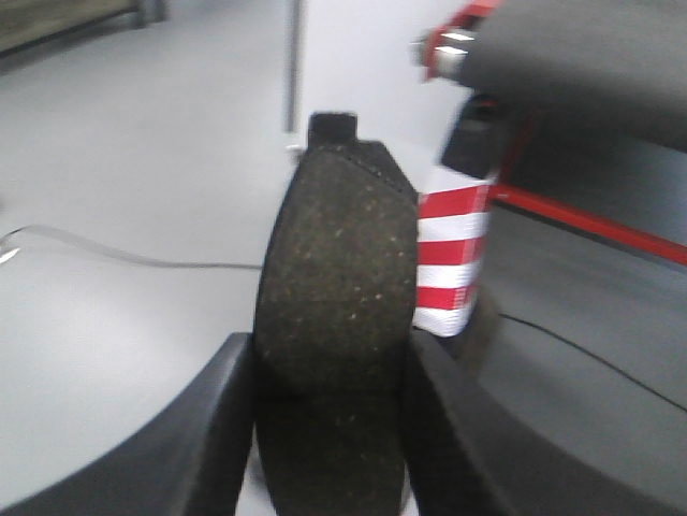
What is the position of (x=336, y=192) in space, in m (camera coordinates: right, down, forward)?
(0.001, -0.010, 0.125)

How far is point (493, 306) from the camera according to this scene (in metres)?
1.443

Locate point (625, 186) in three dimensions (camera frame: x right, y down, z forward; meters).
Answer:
(1.090, -0.179, 1.974)

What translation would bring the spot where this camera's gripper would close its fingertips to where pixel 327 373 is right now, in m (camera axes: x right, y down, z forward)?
(-0.001, 0.002, 0.002)

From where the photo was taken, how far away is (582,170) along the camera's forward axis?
80.35 inches

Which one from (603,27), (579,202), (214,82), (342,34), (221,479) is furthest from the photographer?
(214,82)

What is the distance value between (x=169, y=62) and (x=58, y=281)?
141.7 cm

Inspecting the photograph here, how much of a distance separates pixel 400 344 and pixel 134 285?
144.8 cm

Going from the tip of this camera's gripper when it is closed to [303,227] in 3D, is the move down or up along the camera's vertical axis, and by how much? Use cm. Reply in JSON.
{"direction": "up", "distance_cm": 3.2}

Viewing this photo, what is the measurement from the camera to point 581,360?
137.7 cm

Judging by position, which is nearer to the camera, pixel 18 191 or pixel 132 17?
pixel 18 191

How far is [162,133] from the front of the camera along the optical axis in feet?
6.692

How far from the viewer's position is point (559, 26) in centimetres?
91.1

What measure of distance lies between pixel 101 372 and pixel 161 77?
1.561m

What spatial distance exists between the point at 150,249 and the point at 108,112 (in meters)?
0.864

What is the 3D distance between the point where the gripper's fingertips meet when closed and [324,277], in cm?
2.0

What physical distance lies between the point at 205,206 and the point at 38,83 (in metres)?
1.148

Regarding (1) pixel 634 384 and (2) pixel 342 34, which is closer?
(1) pixel 634 384

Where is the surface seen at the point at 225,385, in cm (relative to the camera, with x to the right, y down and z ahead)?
(-1.9, 2.7, 9.5)

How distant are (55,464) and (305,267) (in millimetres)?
1197

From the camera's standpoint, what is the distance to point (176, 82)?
237.0 centimetres

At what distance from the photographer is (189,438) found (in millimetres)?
78

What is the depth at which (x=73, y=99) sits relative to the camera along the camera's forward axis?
219.3 centimetres

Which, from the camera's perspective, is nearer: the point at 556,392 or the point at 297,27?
the point at 556,392

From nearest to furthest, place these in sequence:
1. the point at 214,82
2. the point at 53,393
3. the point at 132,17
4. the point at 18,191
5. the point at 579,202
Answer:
the point at 53,393, the point at 18,191, the point at 579,202, the point at 214,82, the point at 132,17

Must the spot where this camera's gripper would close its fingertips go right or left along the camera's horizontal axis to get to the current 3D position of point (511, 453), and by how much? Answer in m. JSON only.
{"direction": "right", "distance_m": 0.025}

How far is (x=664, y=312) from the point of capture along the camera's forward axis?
5.003 feet
